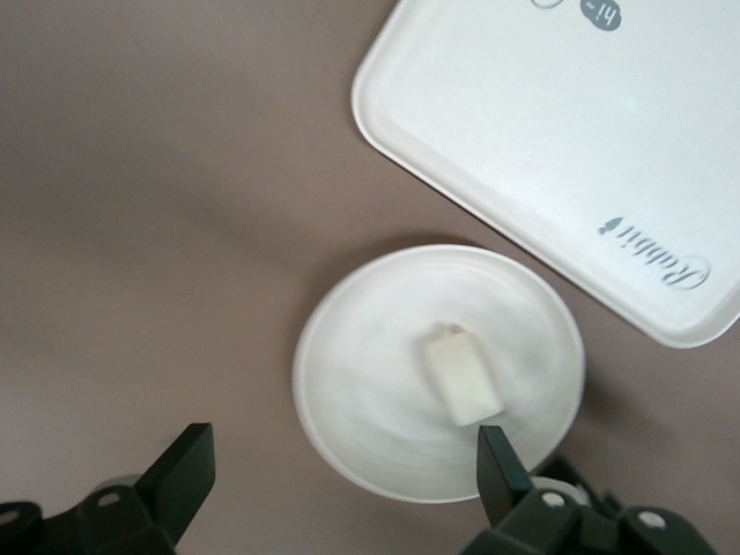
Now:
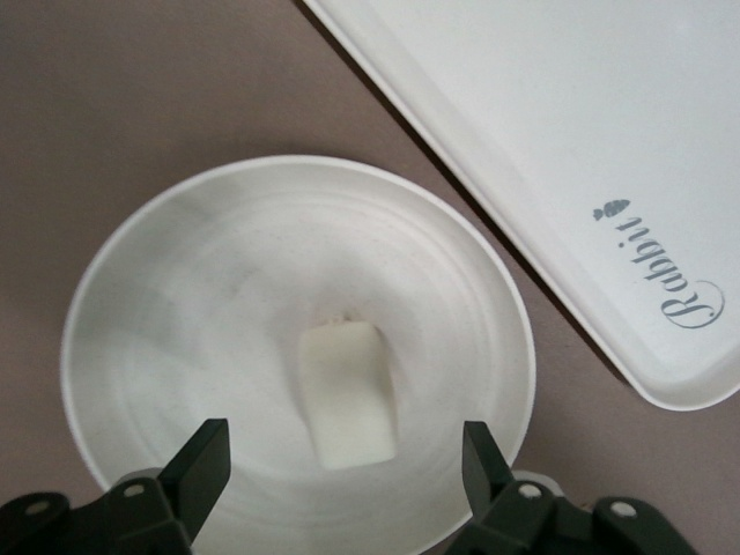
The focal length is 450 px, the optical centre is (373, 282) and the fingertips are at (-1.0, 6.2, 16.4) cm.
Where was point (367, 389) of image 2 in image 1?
[477, 372]
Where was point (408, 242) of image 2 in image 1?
[481, 277]
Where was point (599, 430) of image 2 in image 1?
[639, 370]
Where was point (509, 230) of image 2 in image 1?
[542, 257]
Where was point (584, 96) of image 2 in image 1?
[575, 162]
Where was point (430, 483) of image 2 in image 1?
[529, 423]
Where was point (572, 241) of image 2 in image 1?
[588, 251]
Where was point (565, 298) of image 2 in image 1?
[592, 290]
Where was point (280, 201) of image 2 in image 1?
[399, 272]
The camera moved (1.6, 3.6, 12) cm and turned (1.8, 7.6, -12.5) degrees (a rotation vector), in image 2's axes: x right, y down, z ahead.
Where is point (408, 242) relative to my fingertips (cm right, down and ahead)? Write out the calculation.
Match in image 1: (481, 277)
Lens distortion: small
Without the rotation = (481, 277) rotated by (-1.8, -7.6, 12.5) degrees = (417, 308)
Disparity in y = 308 - 242 = 66 px
Pixels from centre = 308 - 282 = 26 px
Depth = (focal length × move down - pixels from centre × move ahead) / disparity = (450 × 3.6 - 26 × 12) / 66 = (1620 - 312) / 66 = 1308 / 66 = 19.8 cm
Right of the camera = (x - centre x) × depth / focal length = (408 - 373) × 19.8 / 450 = 1.5 cm
Down from the camera = (y - centre y) × depth / focal length = (242 - 282) × 19.8 / 450 = -1.8 cm
Offset = (right, down, depth) - fingertips = (1.5, -1.8, 19.8) - (-1.0, 6.2, 16.4) = (2.5, -8.0, 3.4) cm
Between the fingers? no
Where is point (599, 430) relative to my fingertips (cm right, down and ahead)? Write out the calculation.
Match in image 1: (639, 370)
Lens distortion: small
Without the rotation = (639, 370) rotated by (-1.8, -7.6, 12.5) degrees = (541, 425)
Disparity in x = 541 - 599 = -58 px
Pixels from centre = 541 - 373 = 168 px
Depth = (focal length × move right - pixels from centre × move ahead) / disparity = (450 × 1.6 - 168 × 12) / (-58) = (720 - 2016) / (-58) = -1296 / (-58) = 22.3 cm
Right of the camera ≈ 11.3 cm
Down from the camera ≈ 7.5 cm
Offset = (right, down, depth) - fingertips = (11.3, 7.5, 22.3) - (-1.0, 6.2, 16.4) = (12.3, 1.3, 5.9) cm
Between the fingers? no
